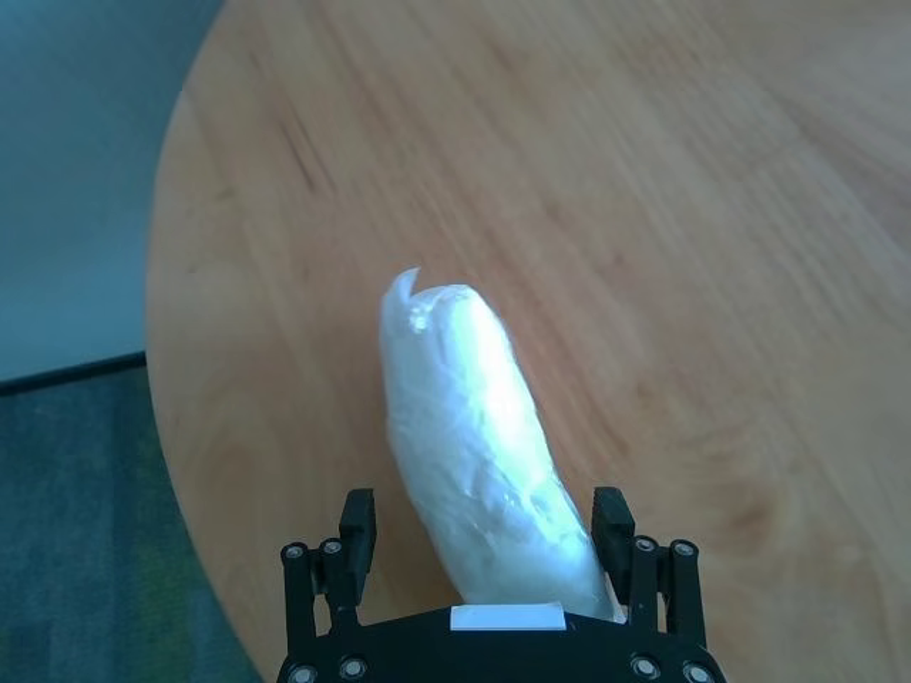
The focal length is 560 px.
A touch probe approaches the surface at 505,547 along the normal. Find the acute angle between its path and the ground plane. 77 degrees
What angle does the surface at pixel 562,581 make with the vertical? 75 degrees
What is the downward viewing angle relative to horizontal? 72 degrees
